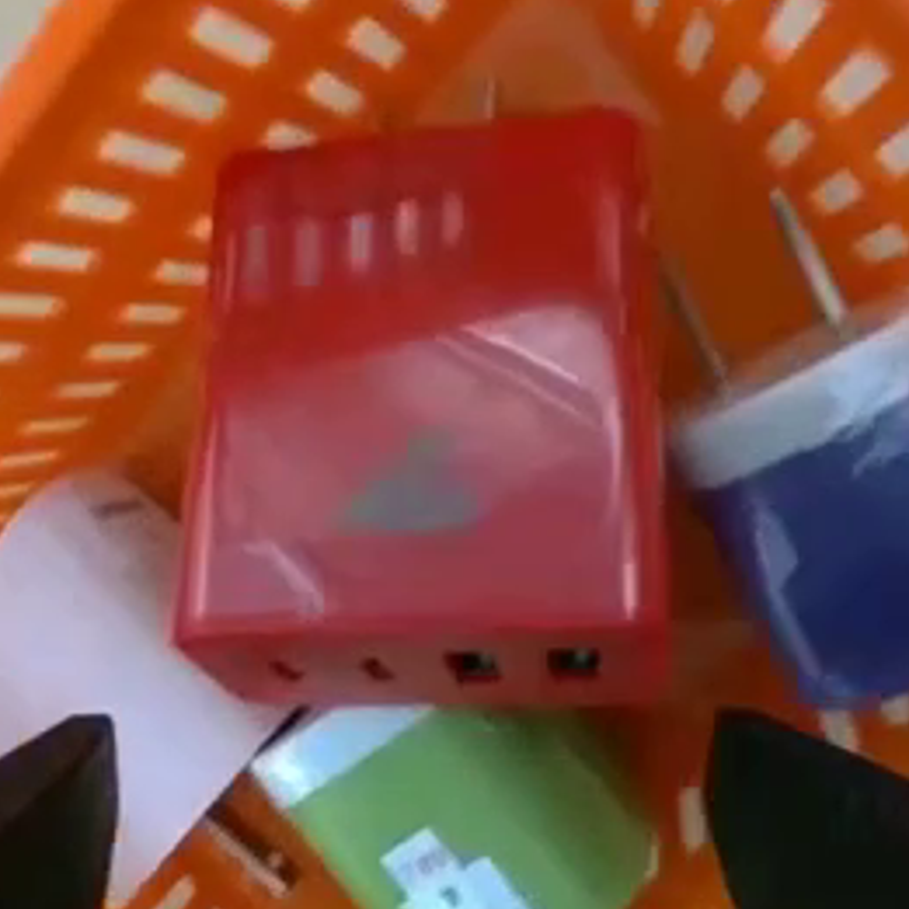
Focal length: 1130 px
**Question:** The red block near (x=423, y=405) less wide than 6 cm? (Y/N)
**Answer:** Y

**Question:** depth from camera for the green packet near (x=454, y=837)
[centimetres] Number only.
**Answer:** 13.1

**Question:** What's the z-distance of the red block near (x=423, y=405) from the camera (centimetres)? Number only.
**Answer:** 10.0

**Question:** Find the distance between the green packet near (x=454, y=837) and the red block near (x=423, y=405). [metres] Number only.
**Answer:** 0.056

